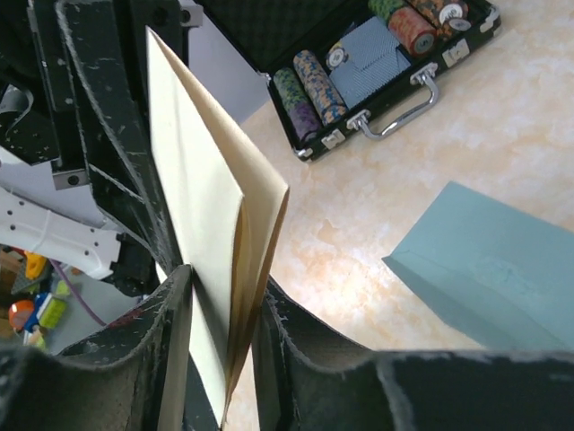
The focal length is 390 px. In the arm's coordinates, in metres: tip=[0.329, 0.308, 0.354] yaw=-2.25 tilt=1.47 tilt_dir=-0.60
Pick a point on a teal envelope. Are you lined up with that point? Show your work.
Teal envelope: at (508, 276)
Where the gripper would land, going straight down: (440, 389)
Gap right in the picture ~ 0.090 m
Gap up in the picture ~ 0.093 m
Picture right, in the arm's axes = (cos(yaw), sin(yaw)) = (cos(-2.25), sin(-2.25)) = (-0.628, -0.778)
Picture up, in the arm's axes = (-sin(yaw), cos(yaw)) = (0.778, -0.628)
Move = gap right * picture right + gap up * picture up = 0.090 * (-0.628, -0.778) + 0.093 * (0.778, -0.628) = (0.016, -0.128) m
Goal = tip + move = (0.329, 0.308) + (0.016, -0.128) = (0.345, 0.180) m
Distance to move = sqrt(0.016**2 + (-0.128)**2) = 0.129 m
Lined up (within 0.02 m)? 0.129 >= 0.02, so no
